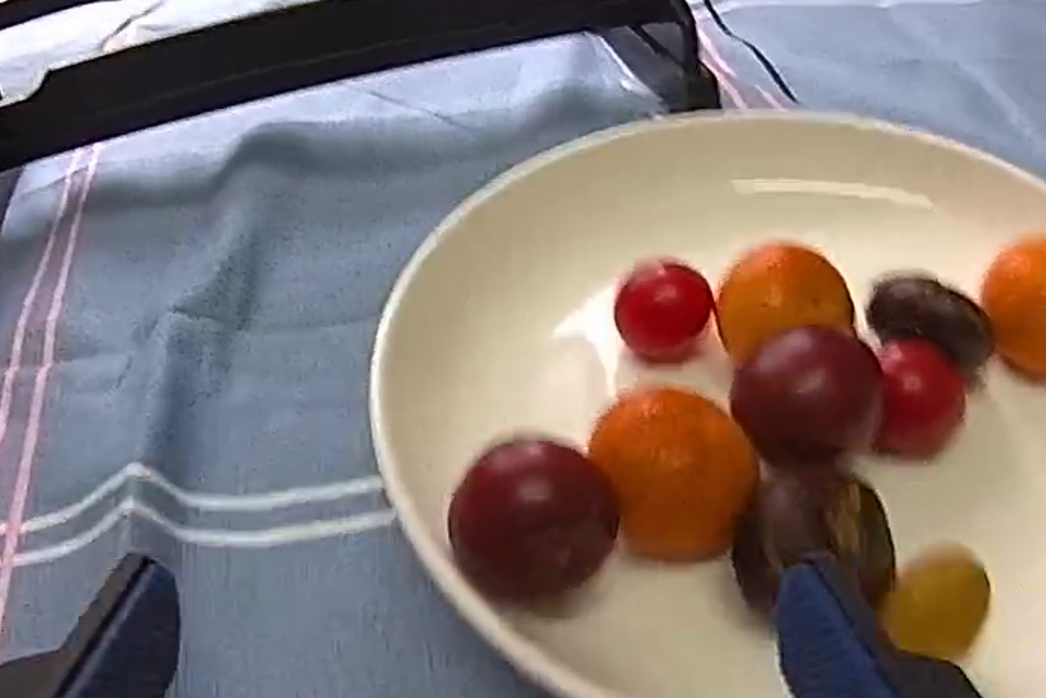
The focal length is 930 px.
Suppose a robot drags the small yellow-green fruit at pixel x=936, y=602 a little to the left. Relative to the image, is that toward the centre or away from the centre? Toward the centre.
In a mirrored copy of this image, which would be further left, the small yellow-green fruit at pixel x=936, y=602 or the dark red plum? The small yellow-green fruit.
